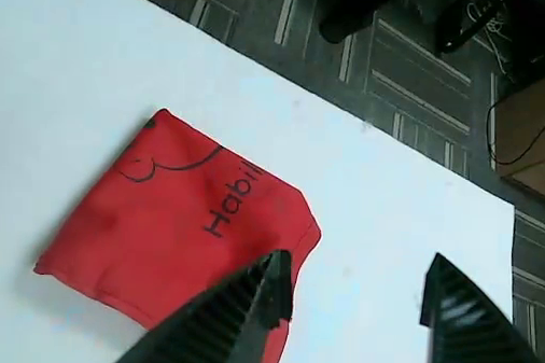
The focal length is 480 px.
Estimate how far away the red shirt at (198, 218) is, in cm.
34.2
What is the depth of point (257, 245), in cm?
35.2
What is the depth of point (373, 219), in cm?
44.5
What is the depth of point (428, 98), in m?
1.652
